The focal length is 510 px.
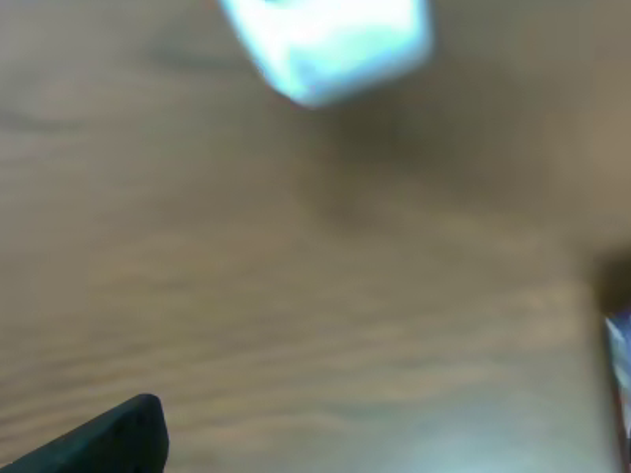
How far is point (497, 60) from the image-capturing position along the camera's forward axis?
282mm

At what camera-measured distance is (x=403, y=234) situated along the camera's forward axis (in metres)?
0.279

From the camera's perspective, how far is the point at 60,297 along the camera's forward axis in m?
0.319

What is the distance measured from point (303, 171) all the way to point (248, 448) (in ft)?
0.507

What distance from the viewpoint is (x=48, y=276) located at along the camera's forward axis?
12.70 inches

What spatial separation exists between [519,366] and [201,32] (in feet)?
0.888

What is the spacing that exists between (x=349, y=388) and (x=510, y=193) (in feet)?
0.449

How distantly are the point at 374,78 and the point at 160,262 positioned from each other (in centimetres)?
16.3

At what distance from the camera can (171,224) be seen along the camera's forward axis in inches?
12.23

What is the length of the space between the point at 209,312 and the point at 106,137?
125mm

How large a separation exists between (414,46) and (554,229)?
0.429ft

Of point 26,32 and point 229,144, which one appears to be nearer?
point 229,144

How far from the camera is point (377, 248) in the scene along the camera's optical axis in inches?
11.06

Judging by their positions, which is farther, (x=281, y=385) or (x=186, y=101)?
(x=186, y=101)

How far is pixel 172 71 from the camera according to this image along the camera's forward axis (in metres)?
0.327

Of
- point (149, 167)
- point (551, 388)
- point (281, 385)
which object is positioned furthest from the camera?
point (149, 167)

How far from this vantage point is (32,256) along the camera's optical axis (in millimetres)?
327

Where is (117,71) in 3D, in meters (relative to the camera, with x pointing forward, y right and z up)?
(0.336, -0.119, 0.101)

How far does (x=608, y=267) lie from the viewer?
25.1 cm

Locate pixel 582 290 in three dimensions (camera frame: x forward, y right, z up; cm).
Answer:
(25.2, 14.1, -2.9)

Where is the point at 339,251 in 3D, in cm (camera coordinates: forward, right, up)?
(28.5, 1.4, -0.8)

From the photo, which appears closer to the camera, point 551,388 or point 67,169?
point 551,388

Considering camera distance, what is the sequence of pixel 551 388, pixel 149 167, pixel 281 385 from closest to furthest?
pixel 551 388 < pixel 281 385 < pixel 149 167
